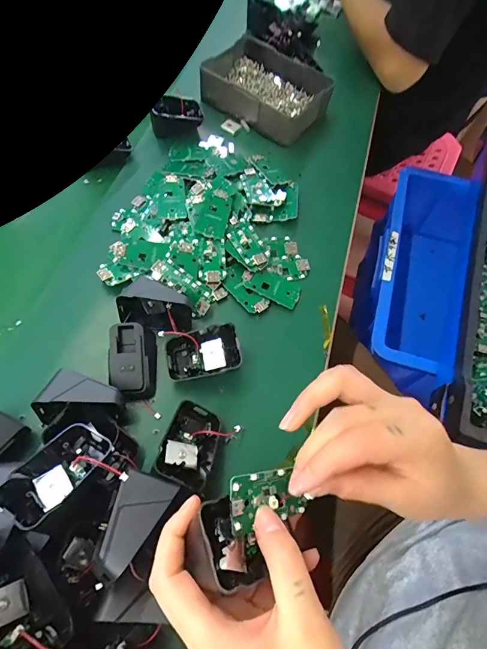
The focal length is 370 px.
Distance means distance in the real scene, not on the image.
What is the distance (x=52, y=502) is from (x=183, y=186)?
339 mm

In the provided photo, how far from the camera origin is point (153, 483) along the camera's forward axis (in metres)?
0.27

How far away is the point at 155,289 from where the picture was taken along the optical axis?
0.35 metres

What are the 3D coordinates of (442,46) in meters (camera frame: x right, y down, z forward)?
(0.287, -0.401, 0.539)

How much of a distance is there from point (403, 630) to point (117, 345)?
0.34 m

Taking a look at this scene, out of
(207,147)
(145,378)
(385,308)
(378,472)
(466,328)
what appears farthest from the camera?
(385,308)

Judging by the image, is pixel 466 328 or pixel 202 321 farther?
pixel 466 328

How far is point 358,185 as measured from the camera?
48.2 centimetres

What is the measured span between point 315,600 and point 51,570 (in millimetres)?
172

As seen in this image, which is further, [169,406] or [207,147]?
[207,147]

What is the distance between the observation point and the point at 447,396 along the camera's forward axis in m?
0.42

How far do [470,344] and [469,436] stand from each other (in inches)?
4.62

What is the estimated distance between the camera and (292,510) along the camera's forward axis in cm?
24.1

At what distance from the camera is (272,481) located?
0.776 ft

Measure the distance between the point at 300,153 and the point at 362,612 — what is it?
52.2 cm

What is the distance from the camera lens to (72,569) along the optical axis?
0.27 metres

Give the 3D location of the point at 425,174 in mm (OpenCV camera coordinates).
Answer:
(342, -281, 701)

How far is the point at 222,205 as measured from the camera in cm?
41.4

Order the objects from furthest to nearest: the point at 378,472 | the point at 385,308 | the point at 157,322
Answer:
the point at 385,308, the point at 157,322, the point at 378,472

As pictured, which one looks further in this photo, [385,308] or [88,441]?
[385,308]

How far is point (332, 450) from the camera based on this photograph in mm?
208

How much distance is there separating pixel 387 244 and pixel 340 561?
447mm

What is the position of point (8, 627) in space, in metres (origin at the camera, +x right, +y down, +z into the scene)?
(-0.140, 0.180, 0.222)
